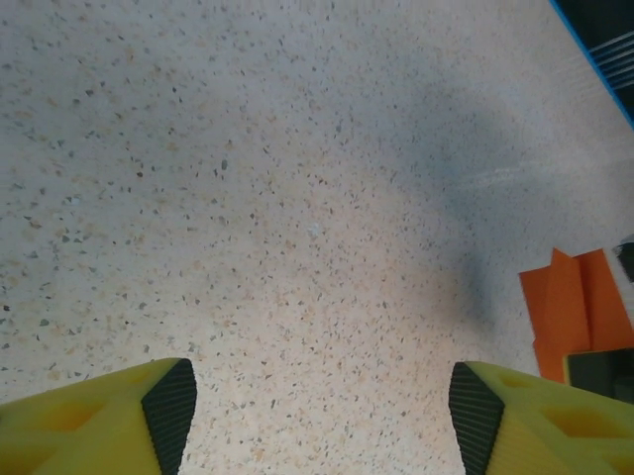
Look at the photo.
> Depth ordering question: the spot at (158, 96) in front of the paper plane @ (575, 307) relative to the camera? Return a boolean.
true
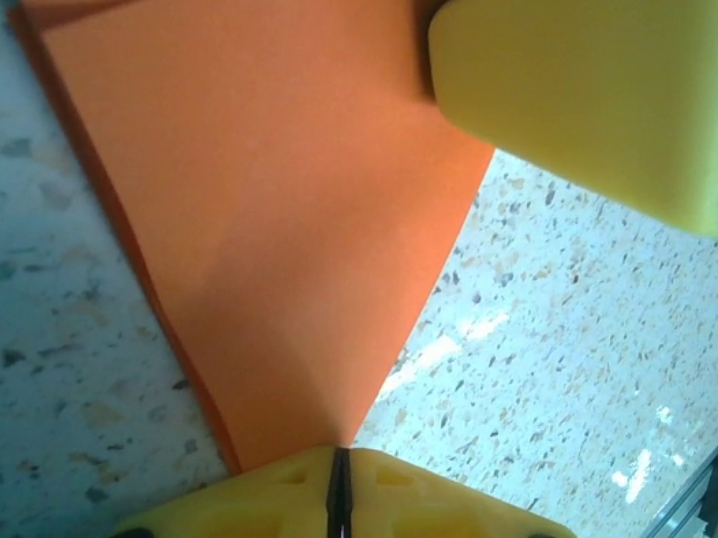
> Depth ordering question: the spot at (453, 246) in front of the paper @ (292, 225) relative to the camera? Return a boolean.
false
